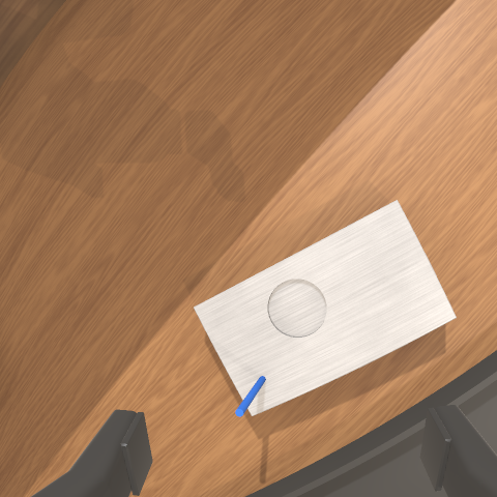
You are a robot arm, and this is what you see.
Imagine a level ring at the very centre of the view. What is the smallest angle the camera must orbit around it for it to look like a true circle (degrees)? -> About 13°.
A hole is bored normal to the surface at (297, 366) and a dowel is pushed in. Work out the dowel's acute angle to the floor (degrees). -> About 90°.
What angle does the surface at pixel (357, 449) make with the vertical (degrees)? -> About 0°.
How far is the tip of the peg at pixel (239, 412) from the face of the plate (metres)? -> About 0.056 m.
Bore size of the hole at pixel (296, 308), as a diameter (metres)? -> About 0.035 m.
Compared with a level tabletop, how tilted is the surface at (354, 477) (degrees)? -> About 0°.
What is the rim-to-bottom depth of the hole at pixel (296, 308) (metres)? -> About 0.003 m.
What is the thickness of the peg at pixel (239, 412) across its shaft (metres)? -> About 0.004 m.
